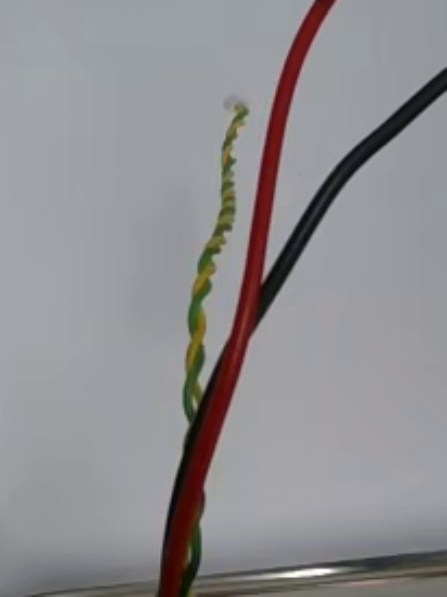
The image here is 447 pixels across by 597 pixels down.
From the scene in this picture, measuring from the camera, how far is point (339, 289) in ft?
0.820

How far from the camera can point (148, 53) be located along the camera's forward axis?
234 millimetres

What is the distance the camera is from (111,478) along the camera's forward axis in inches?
10.21

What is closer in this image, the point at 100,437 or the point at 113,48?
the point at 113,48

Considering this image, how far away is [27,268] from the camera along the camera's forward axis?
245 mm

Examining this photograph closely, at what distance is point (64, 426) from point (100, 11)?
11.9cm

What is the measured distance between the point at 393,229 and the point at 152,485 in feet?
0.342

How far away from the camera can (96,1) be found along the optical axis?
231 millimetres

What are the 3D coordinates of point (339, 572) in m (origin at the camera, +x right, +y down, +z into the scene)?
(0.036, 0.086, 0.266)

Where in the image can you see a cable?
(252, 281)

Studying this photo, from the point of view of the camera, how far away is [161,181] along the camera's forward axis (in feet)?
0.792

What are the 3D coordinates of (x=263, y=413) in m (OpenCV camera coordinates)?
(0.012, 0.035, 0.257)

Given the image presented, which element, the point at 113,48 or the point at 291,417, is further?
the point at 291,417

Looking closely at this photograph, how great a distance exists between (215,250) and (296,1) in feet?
0.228

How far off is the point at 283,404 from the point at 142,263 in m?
0.059

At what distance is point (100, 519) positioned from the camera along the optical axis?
262mm

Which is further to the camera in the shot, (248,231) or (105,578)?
(105,578)

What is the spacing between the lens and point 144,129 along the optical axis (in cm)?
23.8
